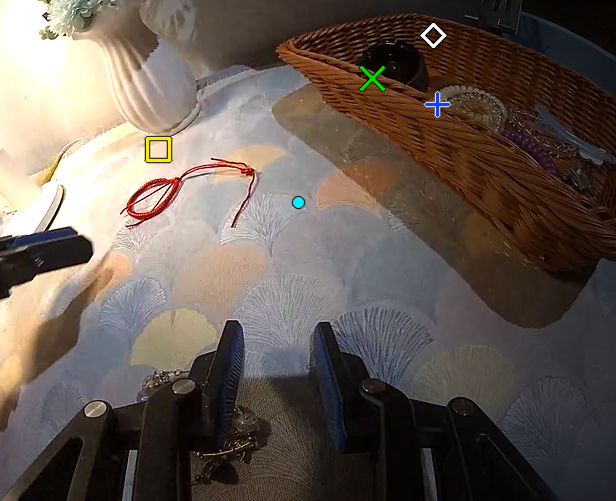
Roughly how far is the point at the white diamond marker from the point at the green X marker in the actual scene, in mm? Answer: 194 mm
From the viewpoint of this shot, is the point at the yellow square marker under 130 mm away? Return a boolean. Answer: false
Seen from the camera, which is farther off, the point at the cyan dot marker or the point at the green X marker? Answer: the point at the cyan dot marker
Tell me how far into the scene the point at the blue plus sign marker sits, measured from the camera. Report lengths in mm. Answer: 116 mm
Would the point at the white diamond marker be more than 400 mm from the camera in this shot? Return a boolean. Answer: false
